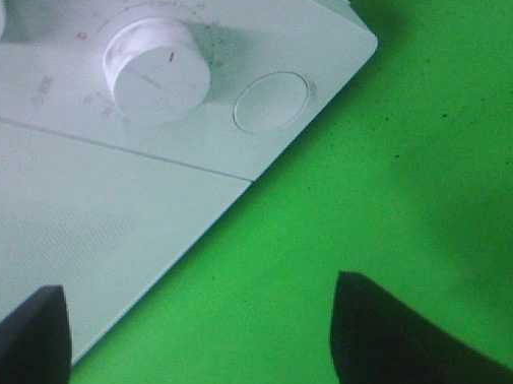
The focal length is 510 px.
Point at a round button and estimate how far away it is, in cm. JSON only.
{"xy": [271, 102], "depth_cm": 22.4}
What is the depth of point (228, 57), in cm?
20.0
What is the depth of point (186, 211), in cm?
27.6
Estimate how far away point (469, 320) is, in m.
0.18
